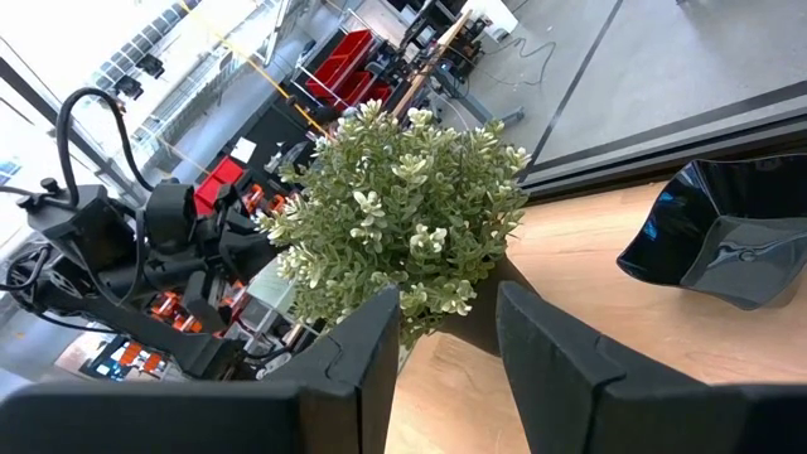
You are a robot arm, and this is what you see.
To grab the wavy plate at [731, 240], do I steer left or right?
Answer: right
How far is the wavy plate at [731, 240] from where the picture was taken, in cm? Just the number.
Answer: 24.6
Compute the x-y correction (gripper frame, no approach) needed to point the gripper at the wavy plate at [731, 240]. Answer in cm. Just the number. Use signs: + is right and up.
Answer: 18.9, -3.7
